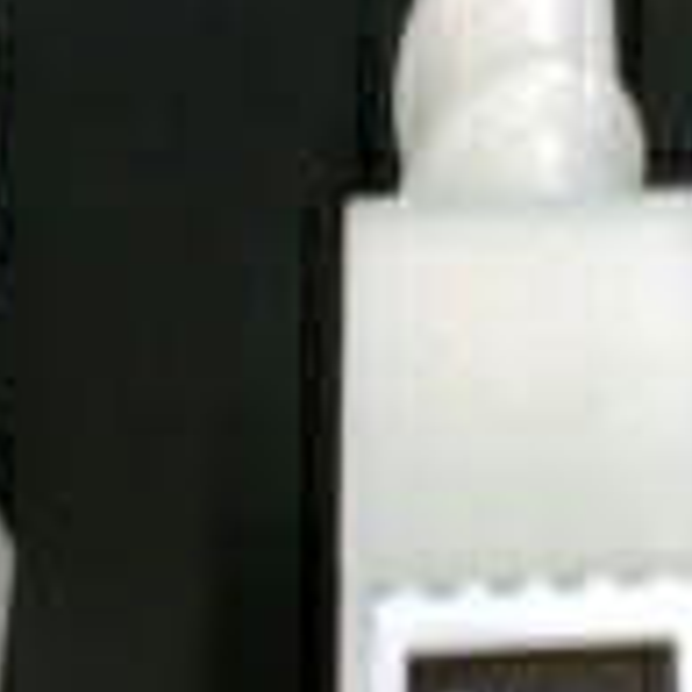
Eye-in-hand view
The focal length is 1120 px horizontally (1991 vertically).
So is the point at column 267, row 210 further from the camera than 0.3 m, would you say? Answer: nope
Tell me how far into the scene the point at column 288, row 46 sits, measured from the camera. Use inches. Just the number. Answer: 5.4
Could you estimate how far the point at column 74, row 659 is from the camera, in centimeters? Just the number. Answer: 11.6
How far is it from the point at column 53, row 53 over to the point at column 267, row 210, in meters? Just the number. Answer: 0.029
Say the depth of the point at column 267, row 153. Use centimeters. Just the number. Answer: 13.2
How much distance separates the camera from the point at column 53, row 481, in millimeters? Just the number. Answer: 122
